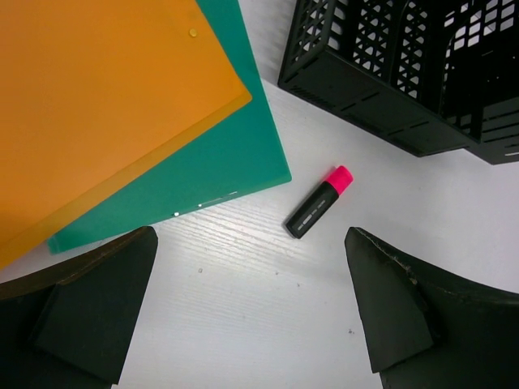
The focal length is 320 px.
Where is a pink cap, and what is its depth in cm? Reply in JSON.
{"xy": [341, 177], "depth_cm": 37.5}
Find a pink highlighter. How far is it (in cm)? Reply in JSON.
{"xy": [310, 211], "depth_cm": 35.4}
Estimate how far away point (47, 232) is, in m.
0.24
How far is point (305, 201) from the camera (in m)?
0.37
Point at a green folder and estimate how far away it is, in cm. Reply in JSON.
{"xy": [237, 160], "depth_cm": 32.7}
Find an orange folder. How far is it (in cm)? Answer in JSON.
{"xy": [112, 83], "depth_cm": 27.1}
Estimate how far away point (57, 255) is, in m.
0.25
